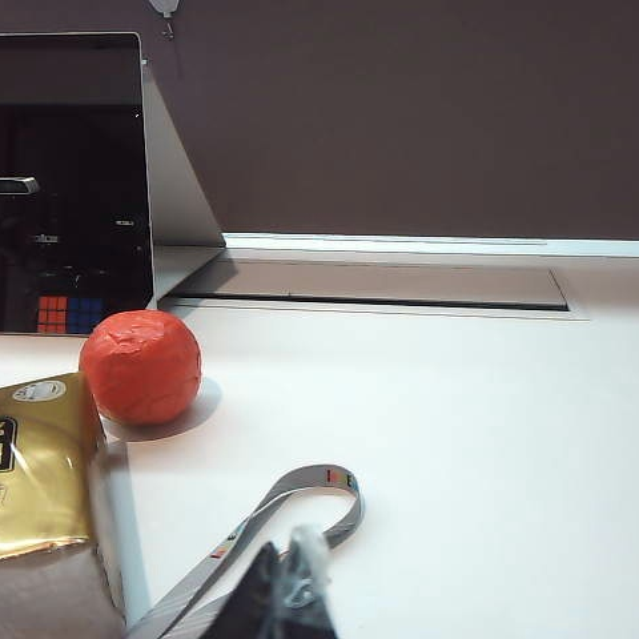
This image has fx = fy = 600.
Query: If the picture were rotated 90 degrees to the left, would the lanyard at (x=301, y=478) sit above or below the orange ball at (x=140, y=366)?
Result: Above
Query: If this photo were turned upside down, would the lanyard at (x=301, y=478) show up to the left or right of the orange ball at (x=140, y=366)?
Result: Left
